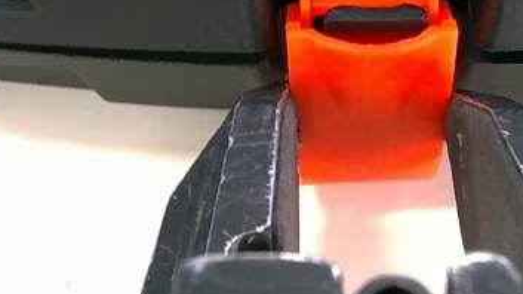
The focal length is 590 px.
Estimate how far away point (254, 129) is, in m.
0.081
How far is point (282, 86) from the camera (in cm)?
9.7
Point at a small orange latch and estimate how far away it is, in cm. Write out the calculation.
Location: (366, 92)
Endpoints: (290, 84), (454, 83)
Size in pixels = √((454 − 290)² + (84 − 83)²) = 164 px
Physical size ≈ 2.6 cm
Depth = focal length × physical size ÷ size in pixels = 590 × 2.6 ÷ 164 = 9.4 cm
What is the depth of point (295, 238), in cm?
7.5
